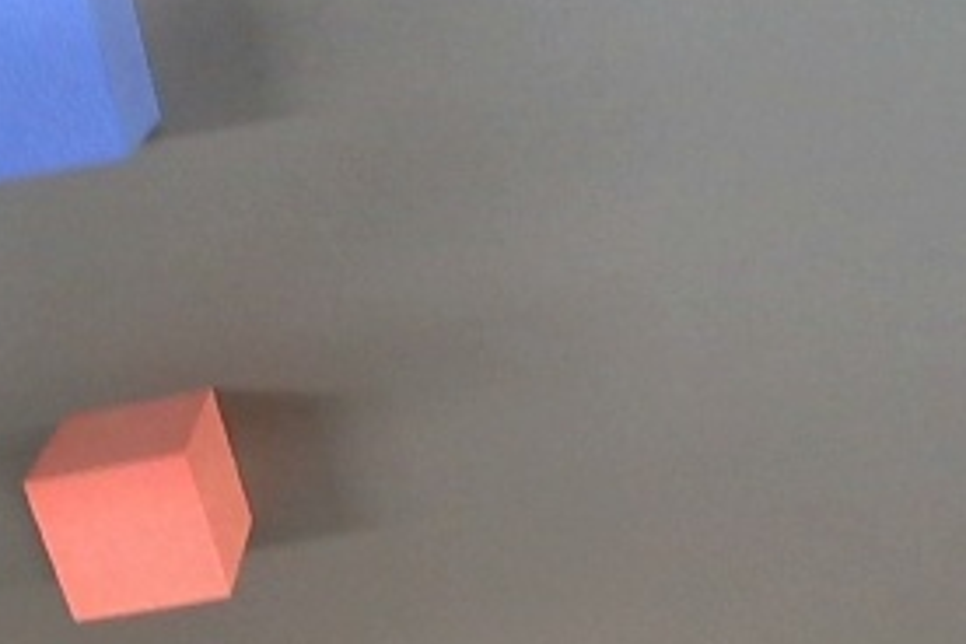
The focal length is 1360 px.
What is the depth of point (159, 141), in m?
0.48
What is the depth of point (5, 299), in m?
0.51
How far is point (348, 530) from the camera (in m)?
0.56
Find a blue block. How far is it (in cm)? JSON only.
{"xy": [29, 68], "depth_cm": 41.4}
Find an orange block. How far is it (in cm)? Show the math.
Location: (138, 505)
Edges: (40, 527), (242, 489)
Size in the image = sqrt((242 - 40)**2 + (527 - 489)**2) = 206 px
Real size ~ 7.8 cm
Distance from the camera = focal length * real size / size in the image = 1360 * 7.8 / 206 = 51.5 cm
